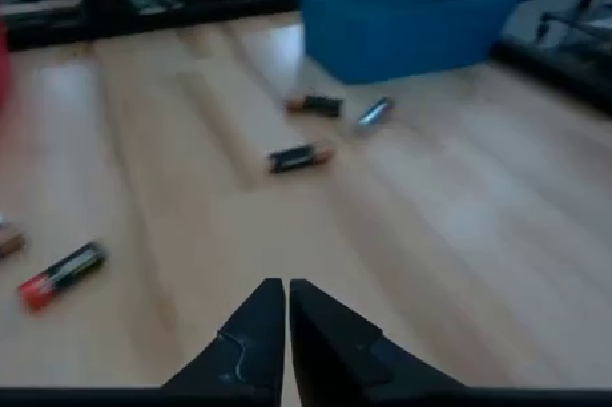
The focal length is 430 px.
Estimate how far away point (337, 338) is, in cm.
7.1
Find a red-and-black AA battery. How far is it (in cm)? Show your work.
Pixel: (84, 261)
Endpoints: (24, 301), (103, 249)
Apparent size = sqrt((103 - 24)^2 + (301 - 249)^2) = 95 px
Real size: about 4.8 cm
Depth = focal length * real size / apparent size = 430 * 4.8 / 95 = 21.7 cm
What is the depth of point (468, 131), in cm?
34.6
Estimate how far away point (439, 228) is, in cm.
26.5
